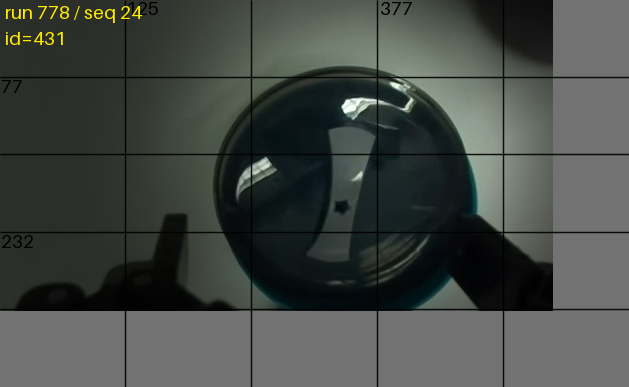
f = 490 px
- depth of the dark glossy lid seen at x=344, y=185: 0.226m
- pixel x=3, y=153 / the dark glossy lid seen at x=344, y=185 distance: 0.192m
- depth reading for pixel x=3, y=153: 0.265m
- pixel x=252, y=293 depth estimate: 0.261m
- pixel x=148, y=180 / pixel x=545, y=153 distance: 0.196m
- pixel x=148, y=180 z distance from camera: 0.260m
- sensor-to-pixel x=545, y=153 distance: 0.245m
